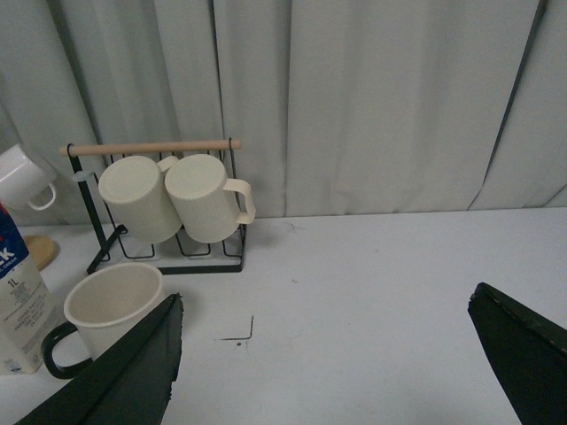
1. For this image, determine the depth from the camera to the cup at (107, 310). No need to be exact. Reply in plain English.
The range from the camera to the cup at (107, 310) is 40 cm.
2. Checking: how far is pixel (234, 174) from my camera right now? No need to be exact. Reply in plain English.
Pixel (234, 174) appears at a camera distance of 50 cm.
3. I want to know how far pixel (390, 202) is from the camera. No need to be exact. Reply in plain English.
Measured from the camera, pixel (390, 202) is 63 cm away.
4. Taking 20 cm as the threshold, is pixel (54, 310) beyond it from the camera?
Yes.
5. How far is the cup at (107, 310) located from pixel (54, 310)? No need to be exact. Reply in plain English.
As the crow flies, the cup at (107, 310) to pixel (54, 310) is 7 cm.
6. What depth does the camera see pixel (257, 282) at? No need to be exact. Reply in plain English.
Pixel (257, 282) lies at roughly 50 cm from the camera.
